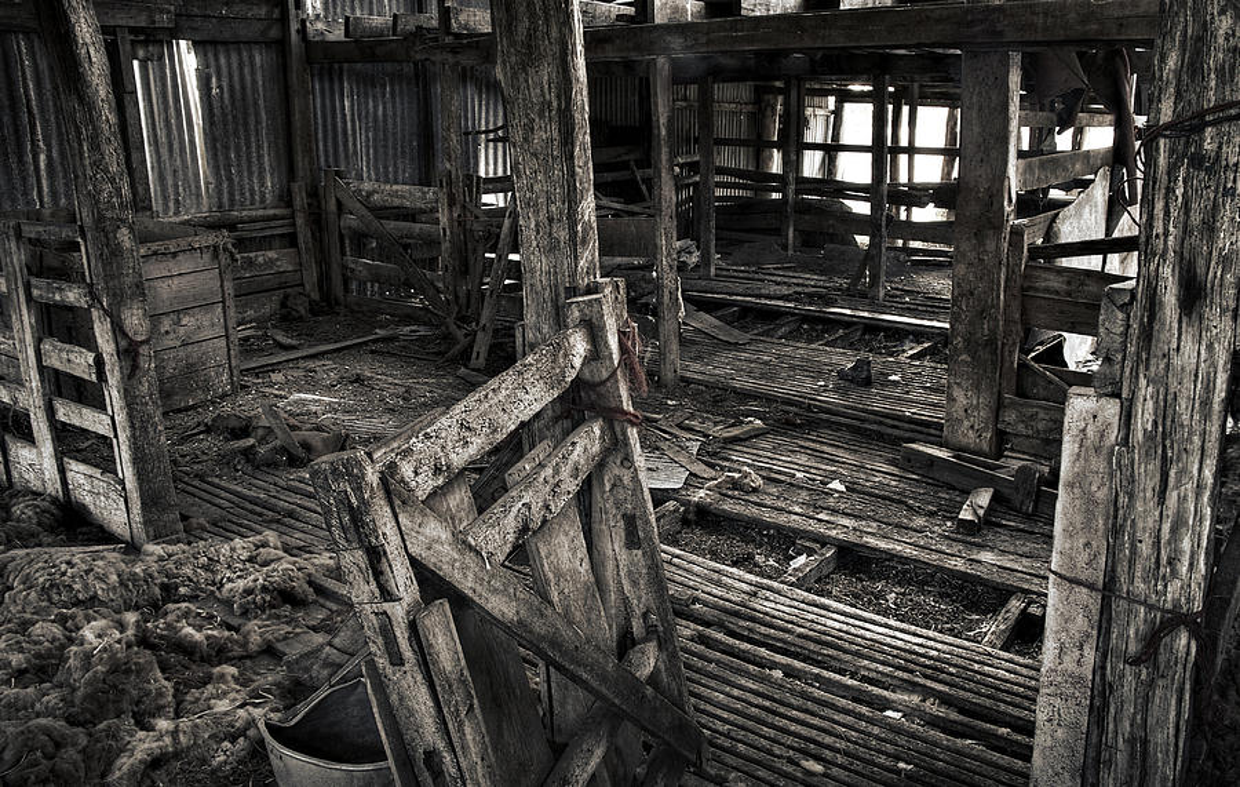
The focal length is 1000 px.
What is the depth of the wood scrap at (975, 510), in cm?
615.0
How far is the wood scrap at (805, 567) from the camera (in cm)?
574.2
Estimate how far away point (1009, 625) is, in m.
5.061
